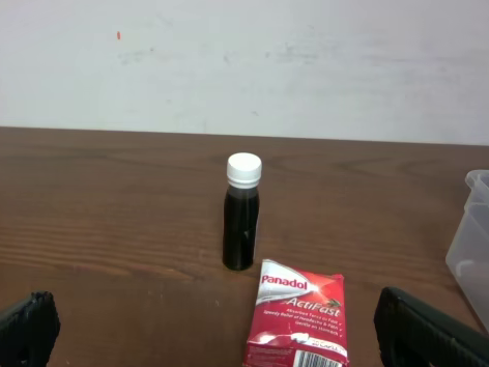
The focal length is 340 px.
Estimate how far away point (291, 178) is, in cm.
48.9
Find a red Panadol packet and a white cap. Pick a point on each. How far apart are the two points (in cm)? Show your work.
Red Panadol packet: at (296, 340), depth ≈ 23.2 cm
White cap: at (243, 164), depth ≈ 28.5 cm
Gap across the image ≈ 13.0 cm
Depth gap = 28.5 - 23.2 = 5.3 cm
Straight-line distance = sqrt(gap across the image^2 + depth gap^2) = sqrt(13.0^2 + 5.3^2) = 14.0 cm
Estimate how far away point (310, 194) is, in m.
0.456
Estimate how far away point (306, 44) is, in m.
0.533
